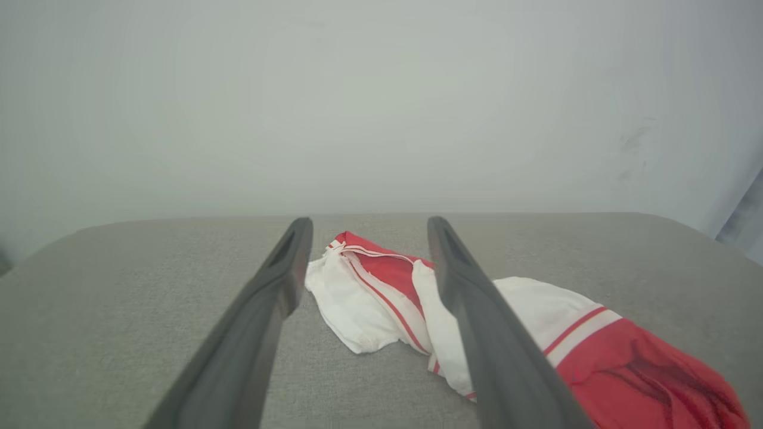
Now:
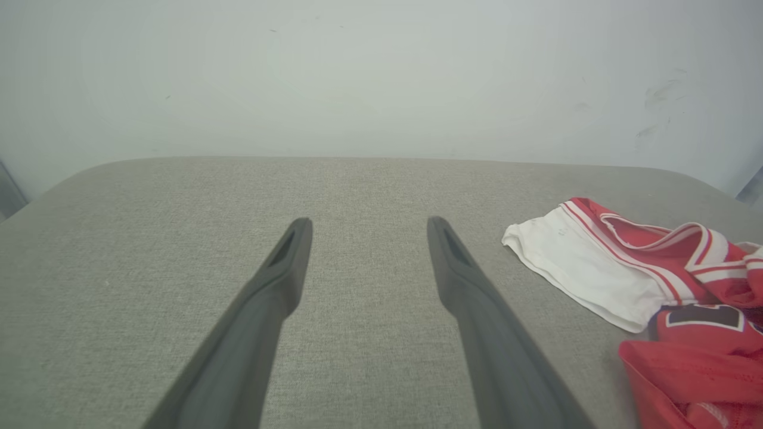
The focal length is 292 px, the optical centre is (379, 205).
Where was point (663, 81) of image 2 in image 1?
[634, 128]
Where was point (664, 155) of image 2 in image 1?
[644, 196]
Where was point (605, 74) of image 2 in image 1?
[578, 125]
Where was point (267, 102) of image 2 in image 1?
[255, 161]
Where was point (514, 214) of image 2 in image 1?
[500, 272]
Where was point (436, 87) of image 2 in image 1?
[419, 142]
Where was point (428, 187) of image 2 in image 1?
[413, 247]
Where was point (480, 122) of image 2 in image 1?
[463, 173]
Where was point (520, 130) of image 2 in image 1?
[503, 179]
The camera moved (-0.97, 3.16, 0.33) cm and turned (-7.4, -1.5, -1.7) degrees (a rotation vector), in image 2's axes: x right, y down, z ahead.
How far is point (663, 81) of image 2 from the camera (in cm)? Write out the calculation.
Match in image 1: (634, 128)
Lens distortion: too large to triangulate
Depth ≈ 60.2 cm
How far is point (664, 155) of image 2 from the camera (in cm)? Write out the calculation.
Match in image 1: (644, 196)
Lens distortion: too large to triangulate
Depth ≈ 71.1 cm
